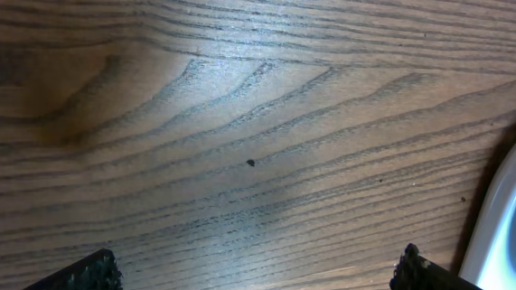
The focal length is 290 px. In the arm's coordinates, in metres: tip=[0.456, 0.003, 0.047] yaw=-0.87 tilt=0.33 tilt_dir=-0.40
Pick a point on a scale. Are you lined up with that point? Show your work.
Scale: at (507, 258)
Spot straight below the gripper: (228, 199)
Offset right in the picture ≈ 0.184 m
Offset up in the picture ≈ -0.055 m
Picture right, in the arm's axes = (cos(yaw), sin(yaw)) = (cos(-0.87), sin(-0.87)) = (0.645, -0.764)
Picture up, in the arm's axes = (-sin(yaw), cos(yaw)) = (0.764, 0.645)
Move = offset right × picture right + offset up × picture up = 0.184 × (0.645, -0.764) + (-0.055) × (0.764, 0.645) = (0.077, -0.176) m
Target = tip + move = (0.456, 0.003) + (0.077, -0.176) = (0.533, -0.173) m
Length of the move = √(0.077² + (-0.176)²) = 0.192 m
Lined up (within 0.02 m)? 0.192 ≥ 0.02, so no
